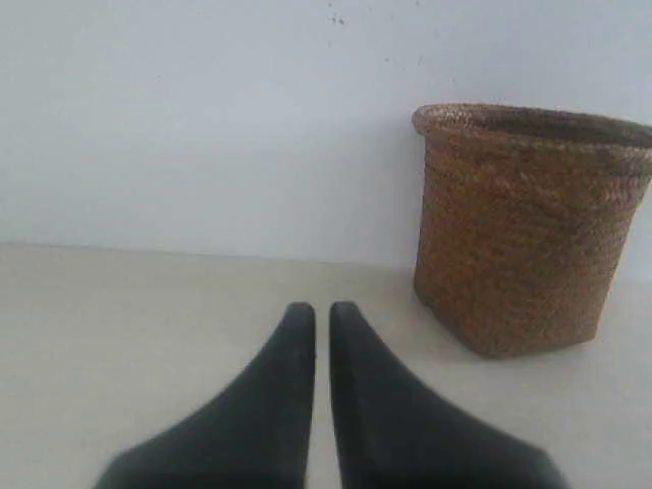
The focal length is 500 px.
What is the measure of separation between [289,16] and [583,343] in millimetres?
503

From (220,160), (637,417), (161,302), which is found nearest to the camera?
(637,417)

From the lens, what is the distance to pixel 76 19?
57.9cm

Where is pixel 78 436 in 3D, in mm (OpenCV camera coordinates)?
(-181, 159, 375)

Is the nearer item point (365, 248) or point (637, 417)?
point (637, 417)

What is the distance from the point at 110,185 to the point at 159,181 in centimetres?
6.2

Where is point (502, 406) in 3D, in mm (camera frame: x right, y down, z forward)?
(161, 167, 457)

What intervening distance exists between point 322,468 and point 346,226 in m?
0.365

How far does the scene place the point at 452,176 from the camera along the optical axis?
50.3 cm

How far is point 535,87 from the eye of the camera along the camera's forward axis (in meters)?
0.638

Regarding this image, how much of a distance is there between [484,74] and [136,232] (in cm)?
49.4

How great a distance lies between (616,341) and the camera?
58.3 cm

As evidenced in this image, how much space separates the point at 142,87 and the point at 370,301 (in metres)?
0.378

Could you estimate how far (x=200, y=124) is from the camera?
2.058 feet

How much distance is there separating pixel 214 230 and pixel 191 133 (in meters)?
0.132

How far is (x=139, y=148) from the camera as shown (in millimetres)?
632

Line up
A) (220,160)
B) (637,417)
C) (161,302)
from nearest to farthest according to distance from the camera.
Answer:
(637,417) → (161,302) → (220,160)

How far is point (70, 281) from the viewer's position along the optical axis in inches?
22.89

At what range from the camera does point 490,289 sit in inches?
20.07

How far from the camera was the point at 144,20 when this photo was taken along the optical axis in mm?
582

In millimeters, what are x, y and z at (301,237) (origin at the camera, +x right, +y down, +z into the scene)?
(-32, 22, 691)

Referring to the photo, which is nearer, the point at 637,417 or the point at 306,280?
the point at 637,417

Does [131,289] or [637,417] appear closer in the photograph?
[637,417]
